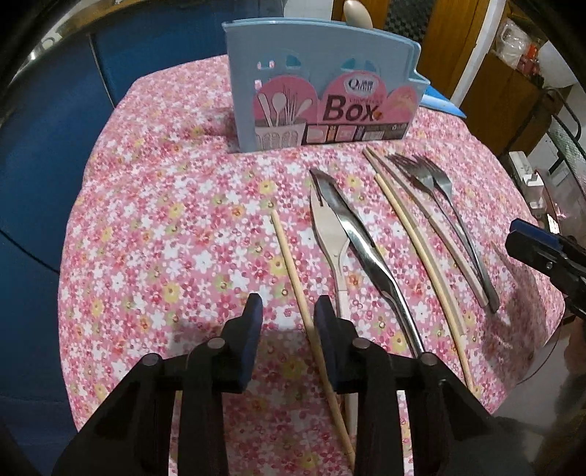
Estimate depth: the point at (403, 114). I need it in centimeters. I'd estimate 17.8 centimeters.
Find the real distance, not the image one, between the point at (463, 115) and the point at (403, 114). I need it in centimeters. Approximately 24.0 centimeters.
Estimate depth: the point at (153, 311). I need it in centimeters. Its depth is about 11.7 centimeters.
Between the point at (417, 177) and the point at (463, 115), which is at greater depth? That's the point at (463, 115).
between the point at (187, 89) and the point at (183, 317) which is further from camera The more distant is the point at (187, 89).
distance from the point at (153, 311) to the point at (438, 108)? I need it in centimeters. Roughly 43.8 centimeters in a straight line.
